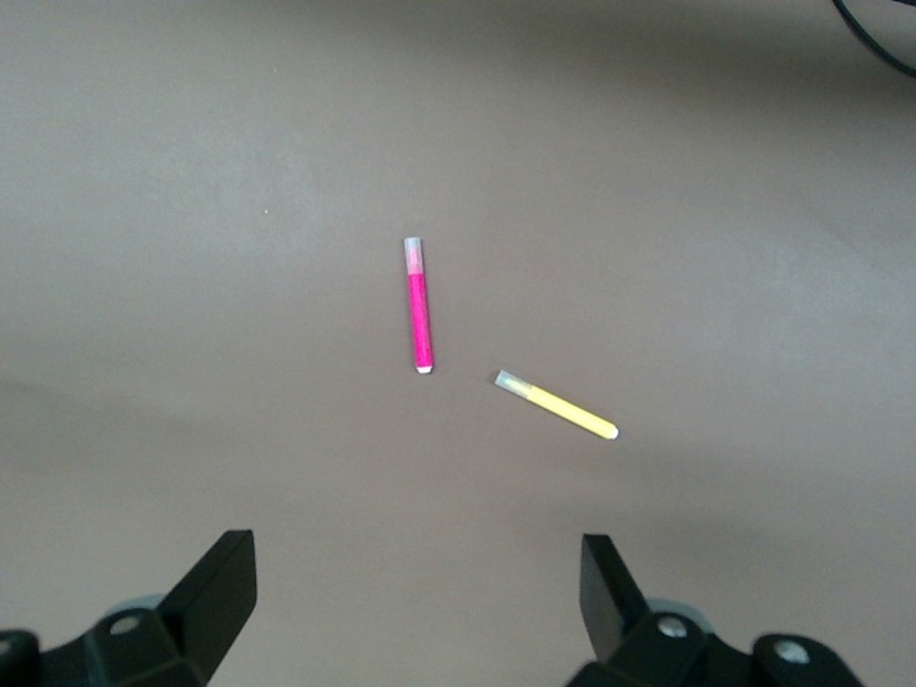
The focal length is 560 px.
**Question:** If this photo were rotated 90 degrees counterclockwise, would the yellow pen seen at [556, 407] end up below or above the magenta pen seen at [418, 305]?
(A) above
(B) below
**Answer:** A

**Question:** If the magenta pen seen at [418, 305] is dragged toward the yellow pen seen at [556, 407], which side of the magenta pen seen at [418, 305] trails, left or right?
(A) left
(B) right
**Answer:** A

